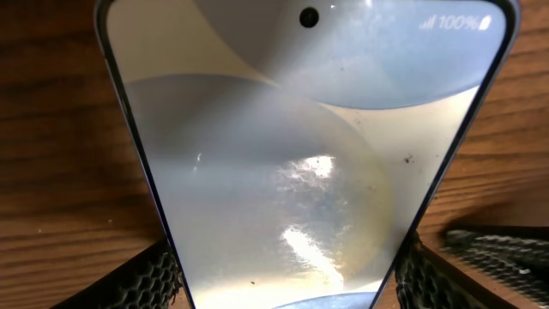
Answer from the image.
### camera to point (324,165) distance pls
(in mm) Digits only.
70

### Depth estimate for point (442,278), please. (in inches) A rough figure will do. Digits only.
3

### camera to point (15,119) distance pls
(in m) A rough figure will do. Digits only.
0.06

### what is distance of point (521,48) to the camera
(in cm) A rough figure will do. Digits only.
8

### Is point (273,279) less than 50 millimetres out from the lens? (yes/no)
No.

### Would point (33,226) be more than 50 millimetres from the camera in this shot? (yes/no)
Yes.

